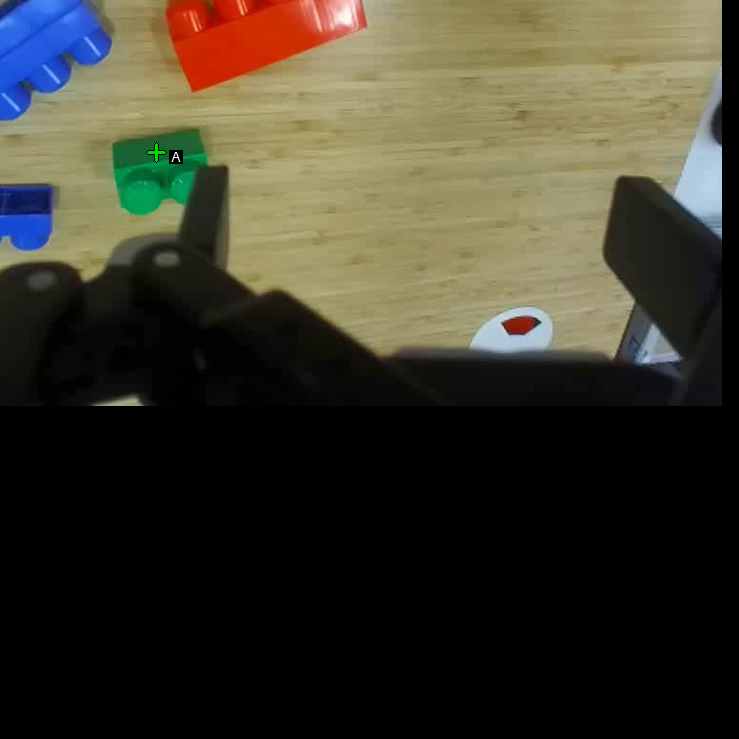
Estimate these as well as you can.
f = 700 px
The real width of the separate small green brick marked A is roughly 2.4 in.
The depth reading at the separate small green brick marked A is 18.9 in.
